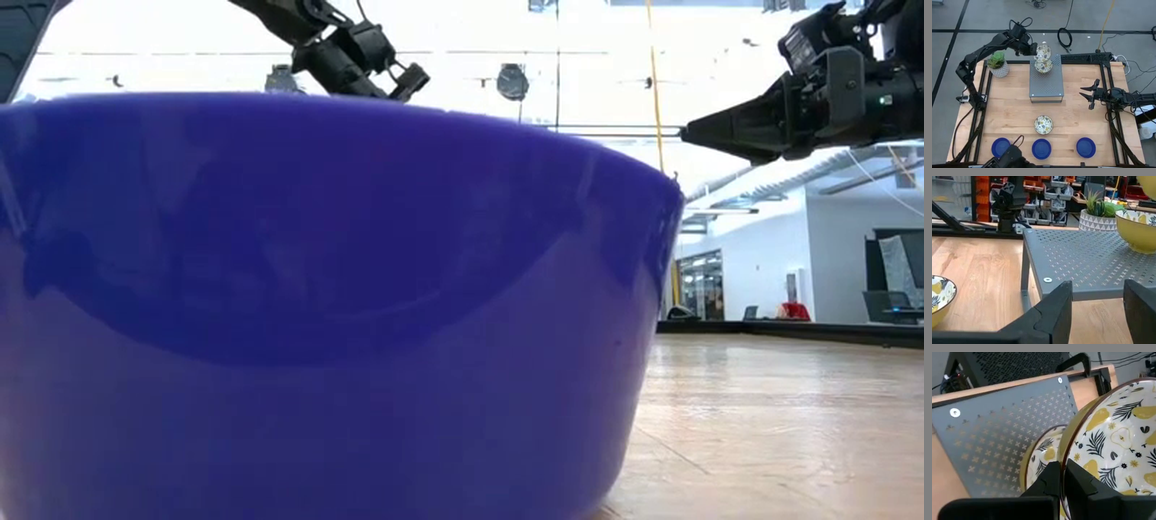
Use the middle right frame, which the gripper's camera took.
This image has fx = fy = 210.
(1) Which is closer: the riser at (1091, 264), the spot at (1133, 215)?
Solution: riser at (1091, 264)
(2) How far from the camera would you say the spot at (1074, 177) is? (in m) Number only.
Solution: 2.301
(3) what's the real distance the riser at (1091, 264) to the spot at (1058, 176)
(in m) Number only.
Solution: 2.100
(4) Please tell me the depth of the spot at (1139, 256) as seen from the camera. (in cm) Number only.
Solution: 31.5
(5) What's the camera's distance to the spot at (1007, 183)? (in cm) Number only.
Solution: 67.0
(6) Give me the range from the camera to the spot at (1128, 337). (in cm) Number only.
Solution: 34.4
